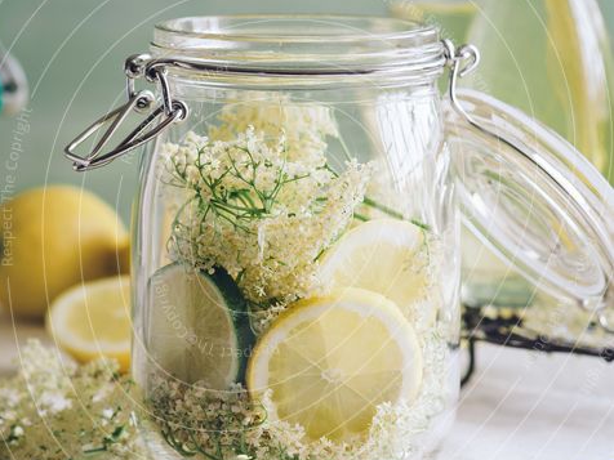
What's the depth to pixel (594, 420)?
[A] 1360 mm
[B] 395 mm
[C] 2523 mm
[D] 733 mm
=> [D] 733 mm
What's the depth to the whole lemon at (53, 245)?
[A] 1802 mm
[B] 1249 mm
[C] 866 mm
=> [C] 866 mm
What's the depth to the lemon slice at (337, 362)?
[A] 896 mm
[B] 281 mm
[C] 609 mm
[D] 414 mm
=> [C] 609 mm
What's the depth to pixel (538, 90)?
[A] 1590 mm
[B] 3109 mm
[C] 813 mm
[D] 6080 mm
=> [C] 813 mm
